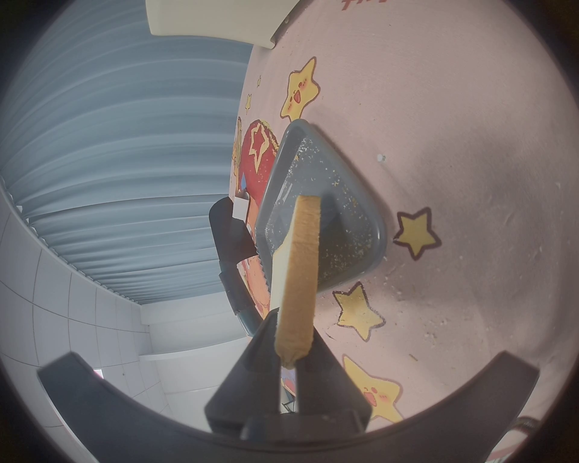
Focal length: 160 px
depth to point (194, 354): 236.8 cm
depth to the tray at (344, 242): 8.7 cm
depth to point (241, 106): 29.4 cm
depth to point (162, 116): 54.7 cm
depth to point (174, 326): 268.3 cm
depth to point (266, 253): 19.5 cm
